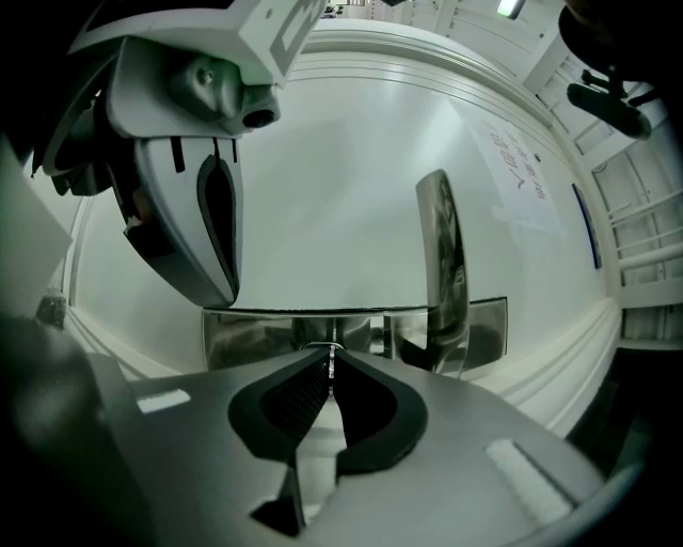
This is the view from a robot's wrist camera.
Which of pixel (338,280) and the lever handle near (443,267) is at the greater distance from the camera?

Pixel (338,280)

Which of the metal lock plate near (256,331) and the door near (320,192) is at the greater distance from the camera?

The door

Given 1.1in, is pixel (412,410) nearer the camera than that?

No

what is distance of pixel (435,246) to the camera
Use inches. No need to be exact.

~4in

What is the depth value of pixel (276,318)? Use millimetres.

~138mm

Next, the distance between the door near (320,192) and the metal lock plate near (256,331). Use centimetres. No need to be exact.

~15cm

